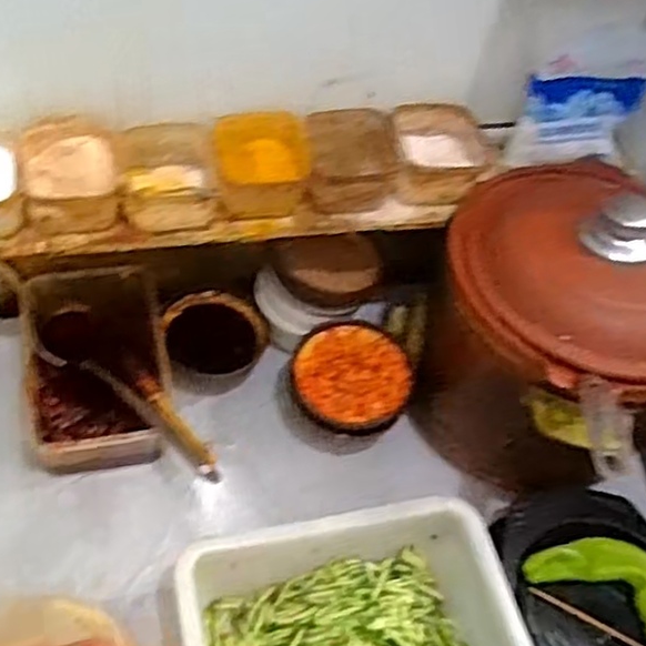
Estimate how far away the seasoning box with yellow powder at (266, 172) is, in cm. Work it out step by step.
Opposite edges: (259, 111), (258, 220)
True size: about 9.5 cm
Apparent size = sqrt((259 - 258)^2 + (220 - 111)^2) = 109 px
Focal length: about 780 px
Depth = focal length * true size / apparent size = 780 * 9.5 / 109 = 68.0 cm
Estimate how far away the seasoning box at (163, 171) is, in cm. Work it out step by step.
Opposite edges: (167, 123), (167, 233)
True size: about 9.6 cm
Apparent size = 233 - 123 = 110 px
Depth = focal length * true size / apparent size = 780 * 9.6 / 110 = 68.1 cm
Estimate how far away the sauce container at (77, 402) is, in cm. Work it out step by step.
Opposite edges: (97, 267), (97, 469)
True size: about 20.2 cm
Apparent size = 469 - 267 = 202 px
Depth = focal length * true size / apparent size = 780 * 20.2 / 202 = 78.0 cm
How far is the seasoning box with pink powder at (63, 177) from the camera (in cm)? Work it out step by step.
Opposite edges: (69, 116), (69, 235)
True size: about 10.1 cm
Apparent size = 235 - 116 = 119 px
Depth = focal length * true size / apparent size = 780 * 10.1 / 119 = 66.2 cm
